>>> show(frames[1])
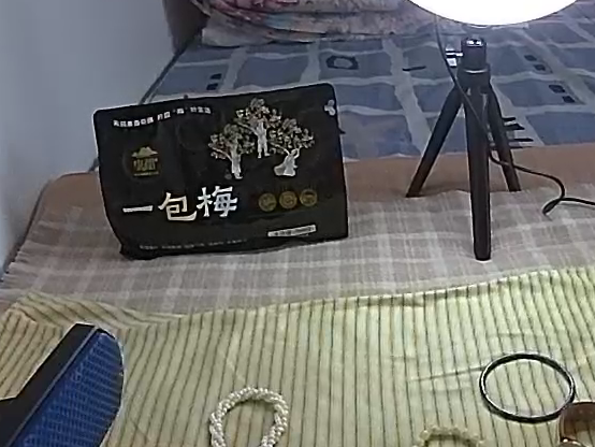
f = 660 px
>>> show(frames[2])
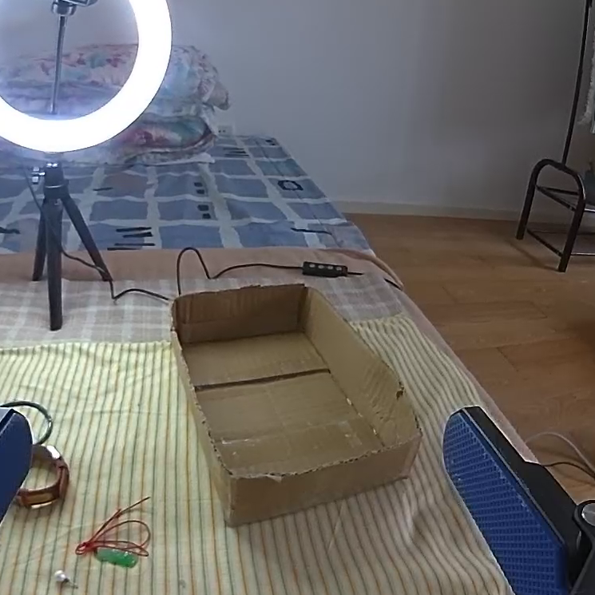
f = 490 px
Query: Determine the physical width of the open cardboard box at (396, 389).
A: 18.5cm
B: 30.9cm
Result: A
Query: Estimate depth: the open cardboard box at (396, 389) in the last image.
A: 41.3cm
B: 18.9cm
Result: A
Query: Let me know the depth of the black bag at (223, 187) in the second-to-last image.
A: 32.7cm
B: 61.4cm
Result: B
